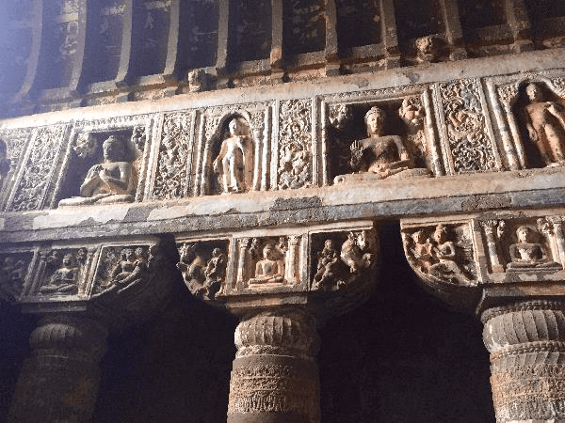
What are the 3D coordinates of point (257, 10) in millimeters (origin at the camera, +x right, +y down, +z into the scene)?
(-322, -2591, 6531)

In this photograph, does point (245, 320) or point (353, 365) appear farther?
point (353, 365)

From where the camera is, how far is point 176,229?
4863 mm

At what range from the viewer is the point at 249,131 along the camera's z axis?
5484 mm

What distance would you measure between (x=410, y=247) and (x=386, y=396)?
6.10 ft

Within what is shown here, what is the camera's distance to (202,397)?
18.6ft

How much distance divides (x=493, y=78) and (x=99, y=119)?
4.36 m

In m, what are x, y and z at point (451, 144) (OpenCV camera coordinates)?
(1.61, -0.64, 4.83)

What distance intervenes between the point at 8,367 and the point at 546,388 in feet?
16.8

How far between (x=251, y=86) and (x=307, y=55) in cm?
84

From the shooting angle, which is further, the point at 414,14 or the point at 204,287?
the point at 414,14

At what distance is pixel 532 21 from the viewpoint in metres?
5.57

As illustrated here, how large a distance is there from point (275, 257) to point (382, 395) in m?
1.99

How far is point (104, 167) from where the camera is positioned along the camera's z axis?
5.67m

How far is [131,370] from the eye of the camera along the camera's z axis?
5898mm

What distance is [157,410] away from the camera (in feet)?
18.6

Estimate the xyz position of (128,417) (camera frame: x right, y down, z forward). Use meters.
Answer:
(-1.72, 2.31, 5.65)

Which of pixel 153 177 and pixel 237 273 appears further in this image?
pixel 153 177

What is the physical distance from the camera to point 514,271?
3.98 m

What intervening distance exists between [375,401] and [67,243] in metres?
3.55

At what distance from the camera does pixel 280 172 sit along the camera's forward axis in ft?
16.6
